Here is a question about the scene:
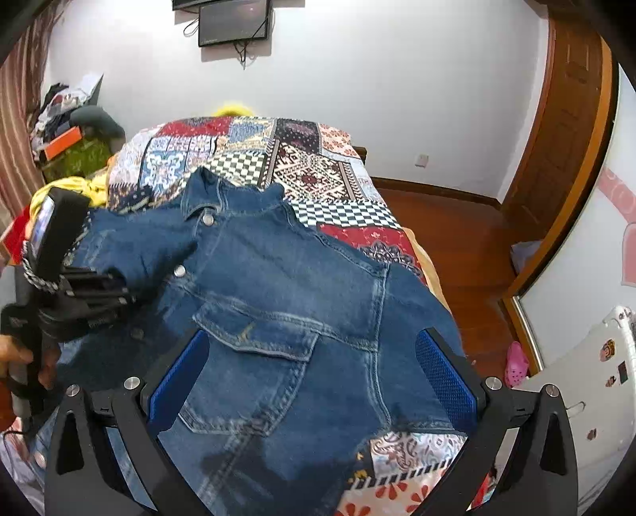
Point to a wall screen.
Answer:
(235, 20)

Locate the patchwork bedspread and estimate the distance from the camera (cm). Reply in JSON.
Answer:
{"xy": [310, 167], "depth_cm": 59.0}

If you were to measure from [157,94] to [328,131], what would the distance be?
1200mm

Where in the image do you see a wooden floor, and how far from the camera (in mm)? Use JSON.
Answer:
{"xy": [453, 237], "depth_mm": 1303}

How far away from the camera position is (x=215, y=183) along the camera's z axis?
0.403m

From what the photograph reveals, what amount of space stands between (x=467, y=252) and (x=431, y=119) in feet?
2.852

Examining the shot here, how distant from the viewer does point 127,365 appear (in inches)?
7.32

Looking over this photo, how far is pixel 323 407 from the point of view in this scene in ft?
0.612

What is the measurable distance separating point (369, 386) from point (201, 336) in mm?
179

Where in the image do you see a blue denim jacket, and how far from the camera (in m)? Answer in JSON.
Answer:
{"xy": [301, 301], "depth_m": 0.279}

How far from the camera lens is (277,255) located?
329 mm

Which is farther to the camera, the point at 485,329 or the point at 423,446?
the point at 485,329

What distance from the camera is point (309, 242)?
35.4cm

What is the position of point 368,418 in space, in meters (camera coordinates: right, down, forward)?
(0.052, 0.142, 0.186)

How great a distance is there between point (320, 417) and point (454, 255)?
51.58 inches

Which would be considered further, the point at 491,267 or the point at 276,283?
the point at 491,267

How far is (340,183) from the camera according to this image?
0.567 m

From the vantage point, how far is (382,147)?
55.65 inches

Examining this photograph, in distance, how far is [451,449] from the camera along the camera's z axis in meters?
0.166

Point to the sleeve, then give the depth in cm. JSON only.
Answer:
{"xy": [158, 246], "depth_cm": 30.7}

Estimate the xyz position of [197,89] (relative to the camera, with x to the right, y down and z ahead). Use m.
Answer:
(-0.665, -1.018, 1.062)

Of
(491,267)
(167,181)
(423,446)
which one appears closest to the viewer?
(423,446)
